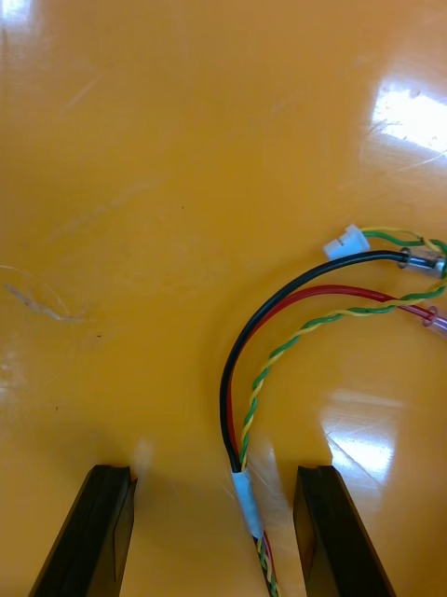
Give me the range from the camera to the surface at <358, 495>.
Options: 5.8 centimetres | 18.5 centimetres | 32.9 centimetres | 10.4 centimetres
10.4 centimetres
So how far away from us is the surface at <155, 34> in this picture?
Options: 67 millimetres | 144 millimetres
67 millimetres
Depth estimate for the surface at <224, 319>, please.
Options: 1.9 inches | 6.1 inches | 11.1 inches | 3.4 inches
3.4 inches
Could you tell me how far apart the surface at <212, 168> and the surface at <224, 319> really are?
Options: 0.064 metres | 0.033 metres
0.033 metres
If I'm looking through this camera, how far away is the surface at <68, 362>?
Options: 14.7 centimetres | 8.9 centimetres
8.9 centimetres
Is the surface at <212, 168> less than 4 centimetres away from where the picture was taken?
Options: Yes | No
No
